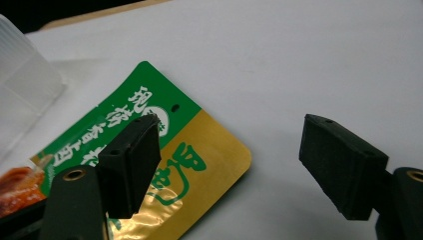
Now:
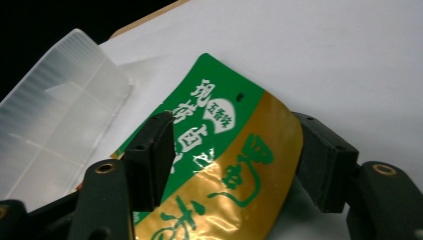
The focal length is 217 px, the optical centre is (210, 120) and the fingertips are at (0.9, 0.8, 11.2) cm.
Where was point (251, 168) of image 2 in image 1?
[181, 172]
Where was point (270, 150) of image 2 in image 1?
[202, 159]
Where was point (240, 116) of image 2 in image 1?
[174, 125]
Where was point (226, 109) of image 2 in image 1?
[161, 117]
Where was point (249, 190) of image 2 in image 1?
[176, 192]
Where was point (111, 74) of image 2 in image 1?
[40, 70]
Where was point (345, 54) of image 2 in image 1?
[261, 80]
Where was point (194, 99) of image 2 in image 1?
[130, 105]
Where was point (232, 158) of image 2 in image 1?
[162, 162]
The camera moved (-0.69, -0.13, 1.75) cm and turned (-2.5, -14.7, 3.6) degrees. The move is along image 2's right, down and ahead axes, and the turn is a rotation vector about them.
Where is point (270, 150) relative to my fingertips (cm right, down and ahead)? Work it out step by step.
Match in image 1: (202, 159)
Lens distortion: small
With the camera's turn undone = (202, 159) rotated by (2.5, 14.7, -3.6) degrees = (261, 149)
Disparity in x = 261 - 270 = -9 px, too small to triangulate
Depth ~ 12.3 cm
Right of the camera = (x - centre x) * depth / focal length = (270 - 210) * 12.3 / 217 = 3.4 cm
Down from the camera = (y - centre y) * depth / focal length = (150 - 120) * 12.3 / 217 = 1.7 cm
From the fingertips = (right, down, depth) - fingertips = (3.4, 1.7, 12.3) - (0.9, 0.8, 11.2) = (2.5, 0.9, 1.1) cm
Between the fingers? maybe
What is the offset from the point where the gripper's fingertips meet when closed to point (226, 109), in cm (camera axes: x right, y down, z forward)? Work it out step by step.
Match in image 1: (161, 117)
Lens distortion: small
With the camera's turn undone = (161, 117) rotated by (2.5, 14.7, -3.6) degrees = (217, 109)
Disparity in x = 217 - 226 = -9 px, too small to triangulate
Depth ~ 16.1 cm
Right of the camera = (x - centre x) * depth / focal length = (226 - 210) * 16.1 / 217 = 1.2 cm
Down from the camera = (y - centre y) * depth / focal length = (109 - 120) * 16.1 / 217 = -0.8 cm
From the fingertips = (right, down, depth) - fingertips = (1.2, -0.8, 16.1) - (0.9, 0.8, 11.2) = (0.3, -1.6, 4.9) cm
Between the fingers? no
